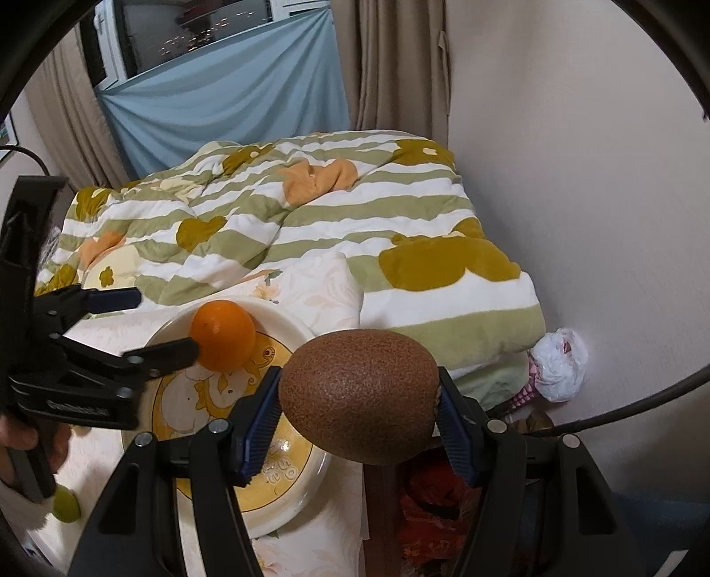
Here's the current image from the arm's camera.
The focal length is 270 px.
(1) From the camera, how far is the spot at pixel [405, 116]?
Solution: 1035 millimetres
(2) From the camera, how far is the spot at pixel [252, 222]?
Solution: 578 millimetres
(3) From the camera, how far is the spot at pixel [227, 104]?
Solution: 975 millimetres
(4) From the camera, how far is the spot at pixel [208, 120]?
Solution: 1011 millimetres
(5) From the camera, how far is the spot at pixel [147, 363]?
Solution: 106 millimetres
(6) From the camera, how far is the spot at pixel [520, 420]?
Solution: 642 millimetres
